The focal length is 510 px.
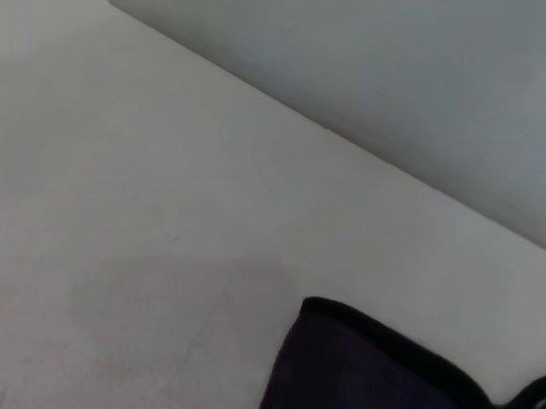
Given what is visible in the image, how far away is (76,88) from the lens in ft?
1.196

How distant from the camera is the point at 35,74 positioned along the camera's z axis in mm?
369

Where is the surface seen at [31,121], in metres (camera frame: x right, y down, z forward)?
(-0.160, -0.055, 0.338)

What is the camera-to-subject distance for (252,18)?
37.8 centimetres

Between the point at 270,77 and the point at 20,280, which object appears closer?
the point at 20,280

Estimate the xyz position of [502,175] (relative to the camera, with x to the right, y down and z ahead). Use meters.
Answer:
(0.153, -0.021, 0.356)

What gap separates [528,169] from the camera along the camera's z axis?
0.344 m

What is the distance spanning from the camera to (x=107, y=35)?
411 millimetres

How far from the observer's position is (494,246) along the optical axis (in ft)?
1.132

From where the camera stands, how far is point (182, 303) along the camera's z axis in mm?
272

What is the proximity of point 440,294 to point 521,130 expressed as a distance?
116 millimetres

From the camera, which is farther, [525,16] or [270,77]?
[270,77]

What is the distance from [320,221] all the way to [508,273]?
12.4cm

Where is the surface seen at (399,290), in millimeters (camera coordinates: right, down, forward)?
(72, 50, 307)

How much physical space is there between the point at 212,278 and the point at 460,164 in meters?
0.196

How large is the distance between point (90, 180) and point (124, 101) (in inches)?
3.02

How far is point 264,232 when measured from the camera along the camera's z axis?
30.9 centimetres

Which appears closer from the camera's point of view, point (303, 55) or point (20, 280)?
point (20, 280)

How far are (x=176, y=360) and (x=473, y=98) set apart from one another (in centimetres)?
23.6

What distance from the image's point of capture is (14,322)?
251 millimetres

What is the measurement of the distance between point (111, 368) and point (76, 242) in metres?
0.074
